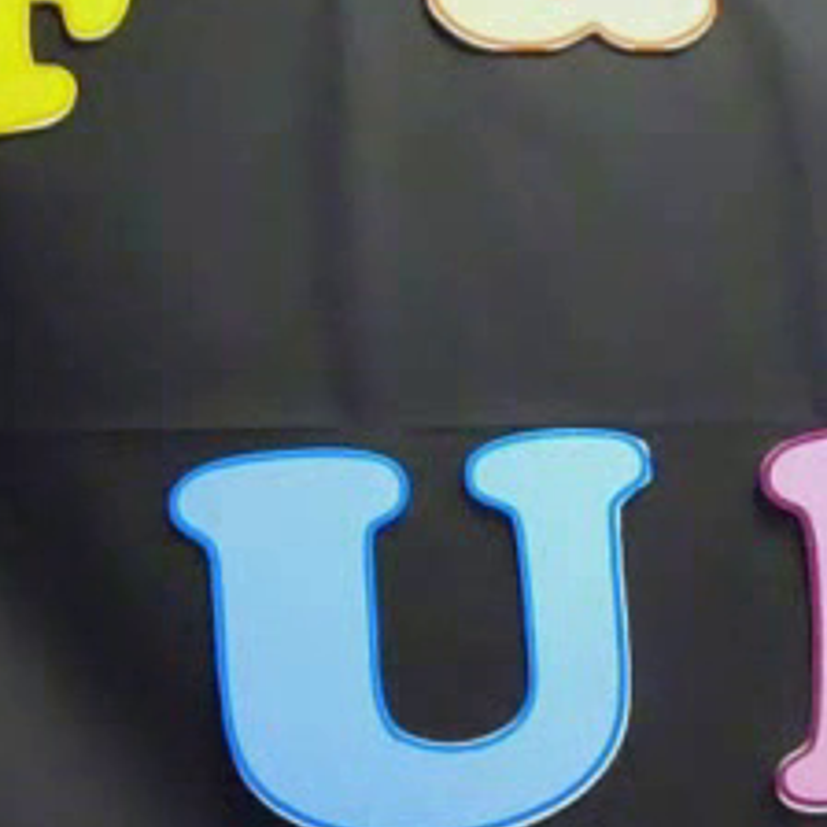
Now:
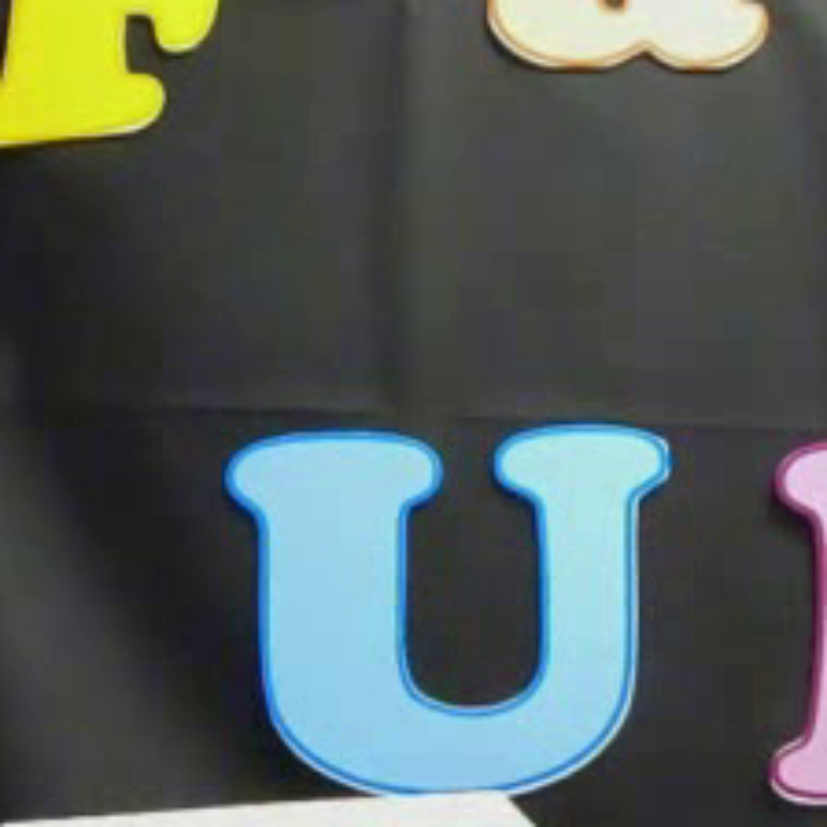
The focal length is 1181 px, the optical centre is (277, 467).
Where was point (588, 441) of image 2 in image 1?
[564, 446]
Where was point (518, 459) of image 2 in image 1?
[491, 470]
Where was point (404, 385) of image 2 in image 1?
[360, 396]
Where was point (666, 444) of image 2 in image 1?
[645, 446]
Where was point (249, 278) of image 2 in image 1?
[182, 285]
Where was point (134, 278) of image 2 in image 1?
[52, 290]
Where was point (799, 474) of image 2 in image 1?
[783, 469]
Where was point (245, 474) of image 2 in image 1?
[191, 501]
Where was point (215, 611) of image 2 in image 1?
[166, 652]
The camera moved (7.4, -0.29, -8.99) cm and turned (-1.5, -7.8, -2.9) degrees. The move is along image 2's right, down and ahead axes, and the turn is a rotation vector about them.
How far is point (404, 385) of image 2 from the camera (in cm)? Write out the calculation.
Match in image 1: (360, 396)
Lens distortion: too large to triangulate
Depth ≈ 89.7 cm
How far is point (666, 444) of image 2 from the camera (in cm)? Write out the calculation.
Match in image 1: (645, 446)
Lens distortion: too large to triangulate
Depth ≈ 85.4 cm
